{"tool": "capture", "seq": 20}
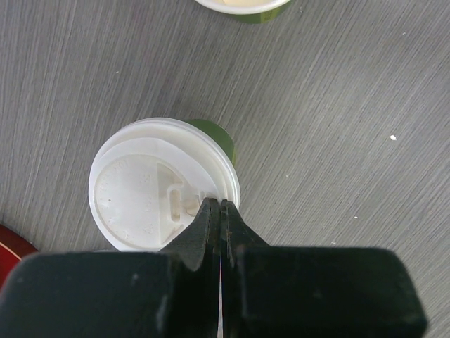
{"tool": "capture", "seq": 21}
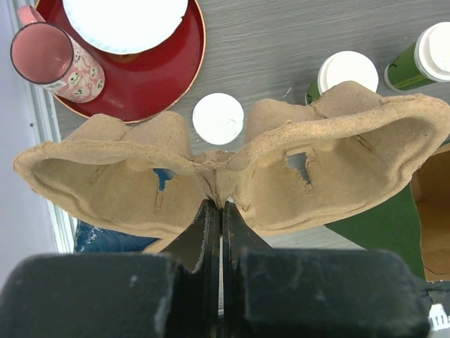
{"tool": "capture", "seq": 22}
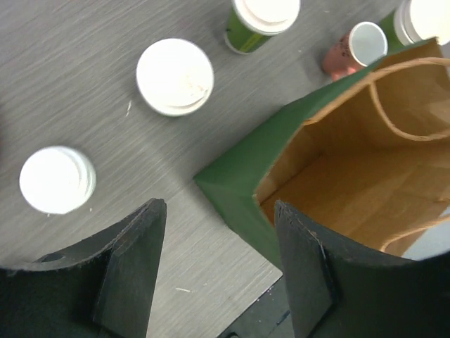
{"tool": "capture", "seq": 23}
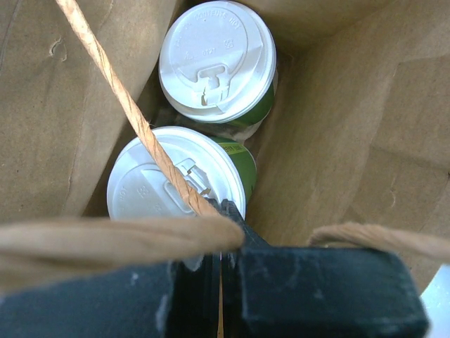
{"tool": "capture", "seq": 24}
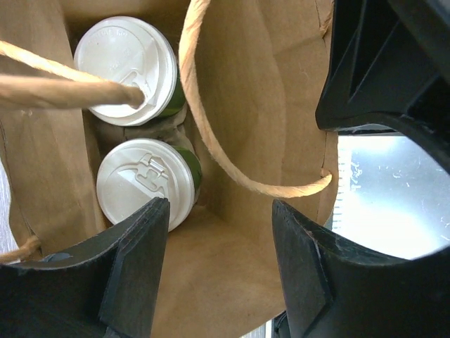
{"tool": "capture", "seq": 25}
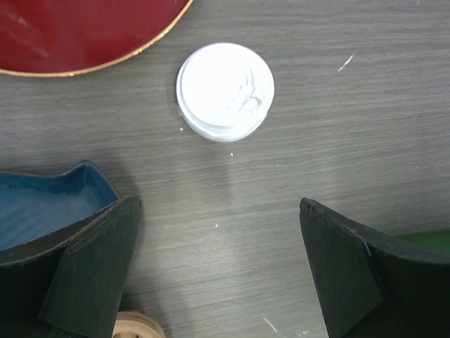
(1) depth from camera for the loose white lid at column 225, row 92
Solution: About 244 millimeters
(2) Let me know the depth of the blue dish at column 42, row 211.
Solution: About 234 millimeters
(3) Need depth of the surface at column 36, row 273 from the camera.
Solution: About 67 millimeters
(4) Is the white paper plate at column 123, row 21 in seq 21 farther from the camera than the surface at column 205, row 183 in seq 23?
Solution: Yes
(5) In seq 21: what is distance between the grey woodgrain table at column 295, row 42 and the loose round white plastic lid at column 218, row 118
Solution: About 211 millimeters
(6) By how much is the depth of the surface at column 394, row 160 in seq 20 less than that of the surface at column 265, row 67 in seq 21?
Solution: 273 millimeters
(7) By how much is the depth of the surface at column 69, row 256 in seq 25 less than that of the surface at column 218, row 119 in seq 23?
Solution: 118 millimeters
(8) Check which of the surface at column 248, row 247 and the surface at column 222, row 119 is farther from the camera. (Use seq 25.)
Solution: The surface at column 248, row 247
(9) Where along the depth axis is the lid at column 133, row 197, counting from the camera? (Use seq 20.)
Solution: About 156 millimeters
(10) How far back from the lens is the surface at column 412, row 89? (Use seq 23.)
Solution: About 116 millimeters
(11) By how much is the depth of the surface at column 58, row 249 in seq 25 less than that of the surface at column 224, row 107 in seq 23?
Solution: 116 millimeters
